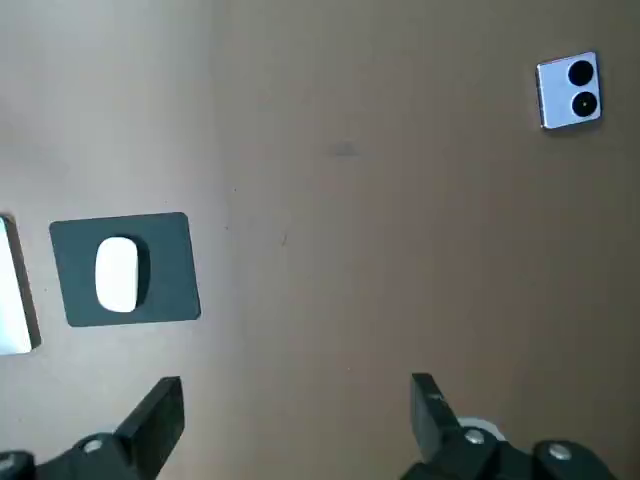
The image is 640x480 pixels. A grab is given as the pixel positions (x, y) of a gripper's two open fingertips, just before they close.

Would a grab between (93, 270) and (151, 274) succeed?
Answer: Yes

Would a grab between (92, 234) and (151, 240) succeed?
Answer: No

